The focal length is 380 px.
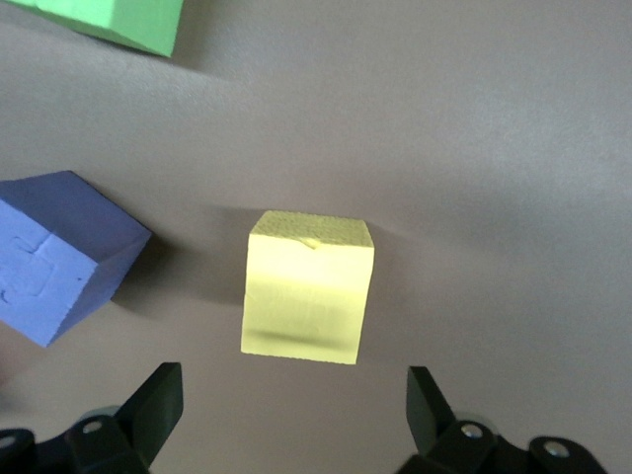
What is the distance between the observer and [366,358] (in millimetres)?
261

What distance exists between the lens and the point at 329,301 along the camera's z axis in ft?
0.604

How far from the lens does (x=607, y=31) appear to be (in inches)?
7.91

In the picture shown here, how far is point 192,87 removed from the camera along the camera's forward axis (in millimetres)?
213

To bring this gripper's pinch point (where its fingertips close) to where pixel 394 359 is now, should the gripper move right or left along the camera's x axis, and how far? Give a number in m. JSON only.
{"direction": "right", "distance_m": 0.062}

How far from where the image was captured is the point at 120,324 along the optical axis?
257mm

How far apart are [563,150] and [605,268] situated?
0.082 metres

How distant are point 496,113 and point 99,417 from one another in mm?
229

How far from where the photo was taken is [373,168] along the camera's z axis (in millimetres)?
224

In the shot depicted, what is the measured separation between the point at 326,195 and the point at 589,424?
0.826 ft

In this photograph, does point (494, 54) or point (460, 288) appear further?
point (460, 288)

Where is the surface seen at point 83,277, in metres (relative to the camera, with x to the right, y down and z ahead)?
(-0.113, 0.018, 0.183)

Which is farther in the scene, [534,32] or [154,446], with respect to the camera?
[534,32]

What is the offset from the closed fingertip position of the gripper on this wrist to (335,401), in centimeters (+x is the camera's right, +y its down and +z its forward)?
(2.2, 5.2, 10.7)

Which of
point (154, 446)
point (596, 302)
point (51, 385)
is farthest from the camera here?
point (51, 385)

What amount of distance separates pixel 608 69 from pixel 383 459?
291 mm

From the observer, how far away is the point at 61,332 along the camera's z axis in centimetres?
20.2

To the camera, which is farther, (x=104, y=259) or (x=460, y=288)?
(x=460, y=288)

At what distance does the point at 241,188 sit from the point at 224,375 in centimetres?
13.3

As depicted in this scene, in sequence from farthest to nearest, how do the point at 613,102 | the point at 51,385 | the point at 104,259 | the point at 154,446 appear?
the point at 51,385 → the point at 613,102 → the point at 104,259 → the point at 154,446

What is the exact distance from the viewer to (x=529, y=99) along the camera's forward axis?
0.693 ft

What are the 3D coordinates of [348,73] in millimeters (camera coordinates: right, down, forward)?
(16, -92, 209)

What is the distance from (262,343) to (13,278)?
12.4cm

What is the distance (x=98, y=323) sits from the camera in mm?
257

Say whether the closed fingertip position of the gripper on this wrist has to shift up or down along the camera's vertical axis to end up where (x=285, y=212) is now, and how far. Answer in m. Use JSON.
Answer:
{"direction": "up", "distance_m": 0.079}

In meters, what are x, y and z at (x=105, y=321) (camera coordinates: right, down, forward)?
(-0.144, 0.054, 0.257)

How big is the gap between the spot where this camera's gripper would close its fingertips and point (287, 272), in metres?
0.051
